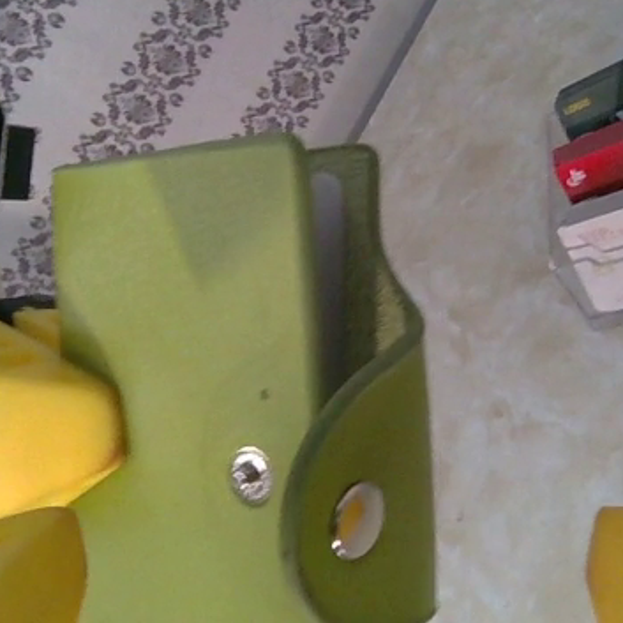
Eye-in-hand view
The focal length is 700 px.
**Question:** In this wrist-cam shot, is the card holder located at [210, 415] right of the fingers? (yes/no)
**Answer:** no

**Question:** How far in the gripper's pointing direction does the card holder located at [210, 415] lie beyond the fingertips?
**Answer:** around 0.026 metres

